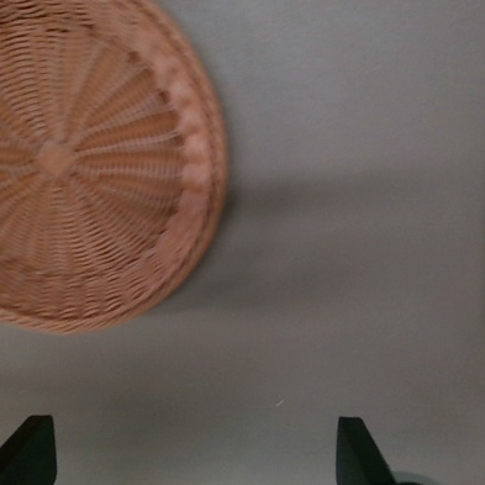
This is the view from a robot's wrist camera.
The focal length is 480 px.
the wicker basket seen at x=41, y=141 left or right of hand:
Left.
axial distance tip to the wicker basket:
27 centimetres.
